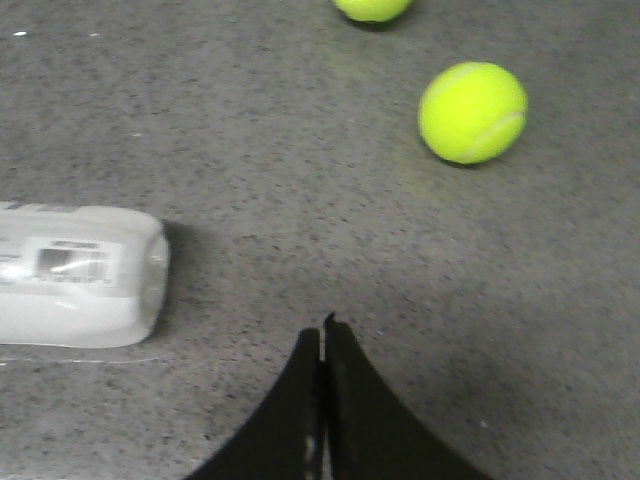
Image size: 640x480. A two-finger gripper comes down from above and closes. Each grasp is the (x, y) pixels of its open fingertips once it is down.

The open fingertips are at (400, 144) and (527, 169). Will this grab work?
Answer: No

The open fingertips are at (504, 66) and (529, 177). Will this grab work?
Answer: No

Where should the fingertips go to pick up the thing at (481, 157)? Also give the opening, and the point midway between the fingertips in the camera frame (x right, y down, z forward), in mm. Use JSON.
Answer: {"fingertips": [[411, 86], [524, 153]], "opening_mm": 88, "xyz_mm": [102, -74, 335]}

